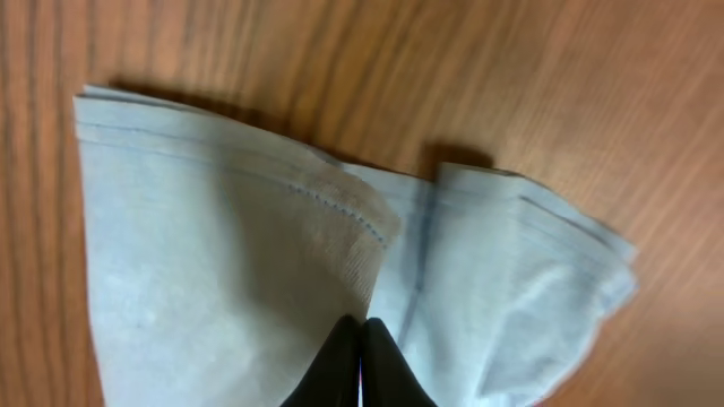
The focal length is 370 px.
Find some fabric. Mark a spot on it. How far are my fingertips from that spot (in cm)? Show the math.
Where the fingertips would meet: at (358, 336), depth: about 9.5 cm
Fabric: at (257, 239), depth: about 15.0 cm
Ahead = object depth - fingertip depth = 15.0 - 9.5 = 5.5 cm
Right of the fingertips: about -4.1 cm
Down from the fingertips: about -2.0 cm
Distance = sqrt(ahead^2 + right^2 + down^2) = sqrt(5.5^2 + (-4.1)^2 + (-2.0)^2) = 7.1 cm
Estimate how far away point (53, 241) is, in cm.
15.6
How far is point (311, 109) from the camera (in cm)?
14.1
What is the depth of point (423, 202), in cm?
15.5
